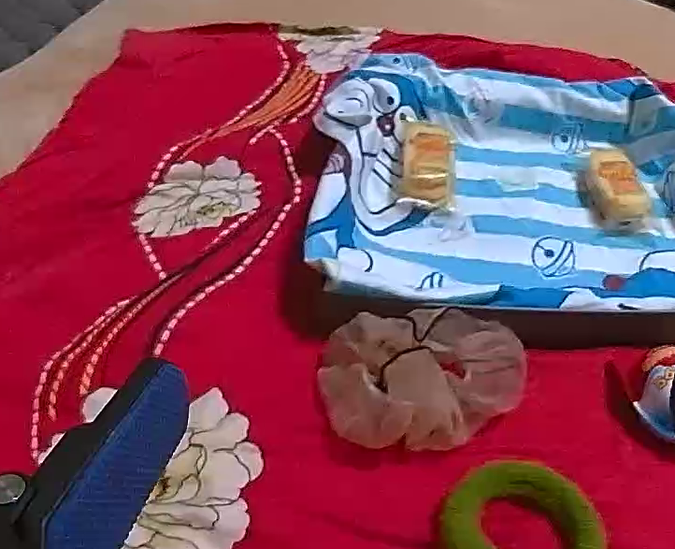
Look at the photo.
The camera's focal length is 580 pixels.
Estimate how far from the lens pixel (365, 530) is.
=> 10.5 in.
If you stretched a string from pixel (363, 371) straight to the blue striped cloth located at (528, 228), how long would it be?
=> 7.5 in.
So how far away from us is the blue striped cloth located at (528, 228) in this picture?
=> 16.4 in.
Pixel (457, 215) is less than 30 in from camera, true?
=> Yes.
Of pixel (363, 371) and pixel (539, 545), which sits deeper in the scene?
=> Pixel (363, 371).
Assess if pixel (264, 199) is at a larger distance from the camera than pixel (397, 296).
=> Yes.
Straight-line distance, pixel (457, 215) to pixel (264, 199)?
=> 5.8 in.
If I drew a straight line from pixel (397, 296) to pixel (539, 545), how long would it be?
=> 6.3 in.
